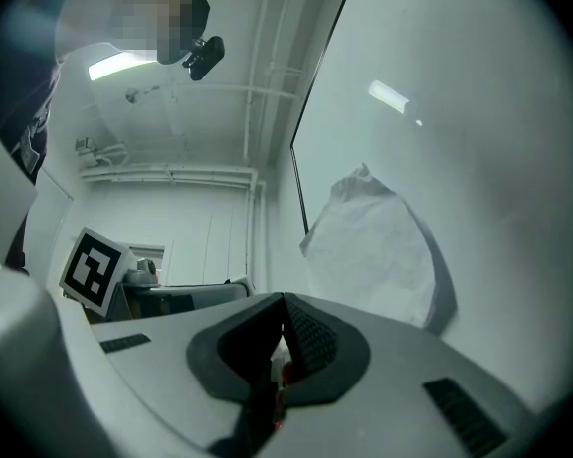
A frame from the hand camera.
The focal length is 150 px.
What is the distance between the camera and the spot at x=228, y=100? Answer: The spot at x=228, y=100 sits about 1674 millimetres away.
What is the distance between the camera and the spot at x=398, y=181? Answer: The spot at x=398, y=181 sits about 140 millimetres away.
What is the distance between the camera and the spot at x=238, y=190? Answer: The spot at x=238, y=190 sits about 2363 millimetres away.
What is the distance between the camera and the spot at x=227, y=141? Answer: The spot at x=227, y=141 sits about 2300 millimetres away.
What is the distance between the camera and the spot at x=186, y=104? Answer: The spot at x=186, y=104 sits about 1570 millimetres away.
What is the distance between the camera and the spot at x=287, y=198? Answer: The spot at x=287, y=198 sits about 1781 millimetres away.
